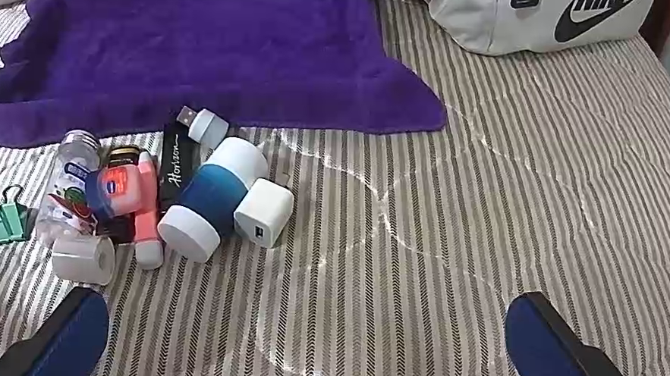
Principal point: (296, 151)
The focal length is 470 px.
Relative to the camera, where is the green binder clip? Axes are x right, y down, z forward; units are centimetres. [-21.5, 4.5, 27.4]
